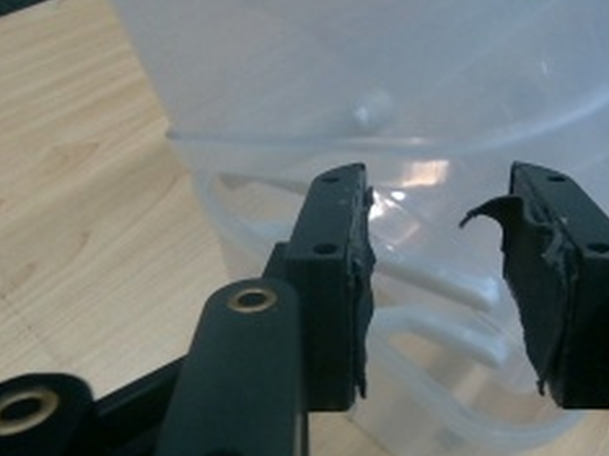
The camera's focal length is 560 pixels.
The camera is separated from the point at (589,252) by 7.2cm.
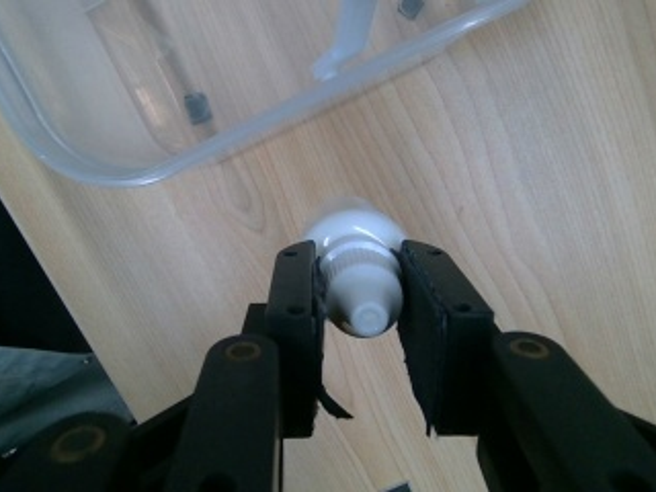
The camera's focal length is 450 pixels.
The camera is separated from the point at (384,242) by 10.6cm.
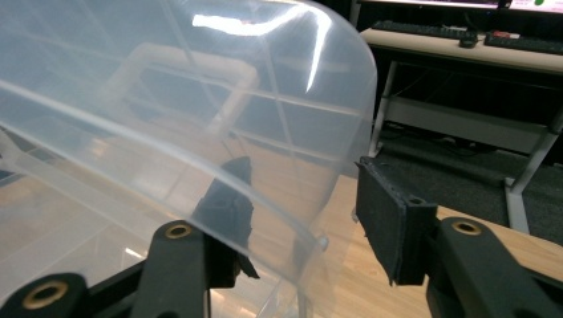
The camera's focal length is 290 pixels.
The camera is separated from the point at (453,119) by 153.1cm.
